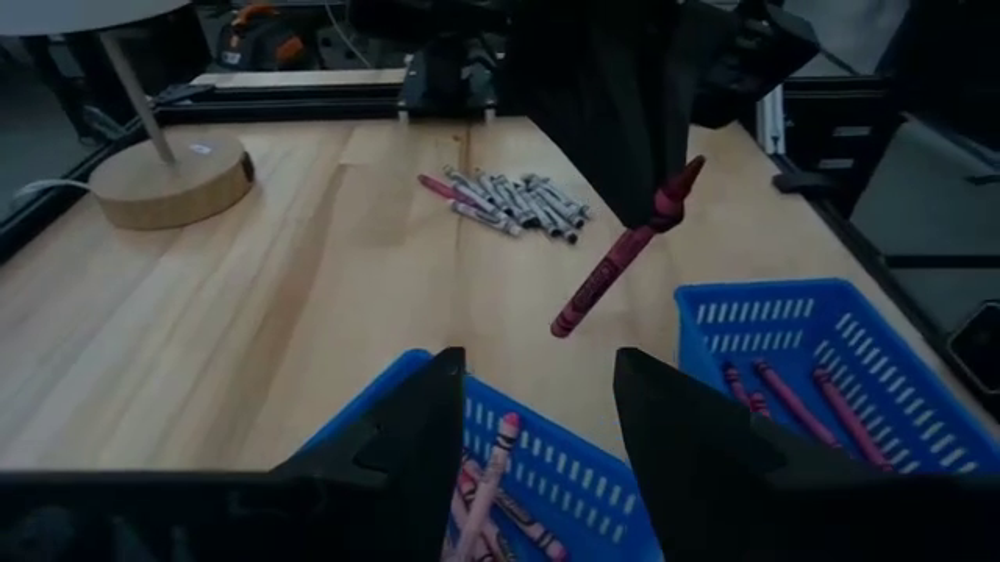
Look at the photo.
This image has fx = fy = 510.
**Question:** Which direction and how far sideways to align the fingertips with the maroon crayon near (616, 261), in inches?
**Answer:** Best guess: 1.1 in right.

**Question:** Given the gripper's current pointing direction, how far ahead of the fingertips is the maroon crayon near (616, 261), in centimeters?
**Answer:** 6.7 cm.

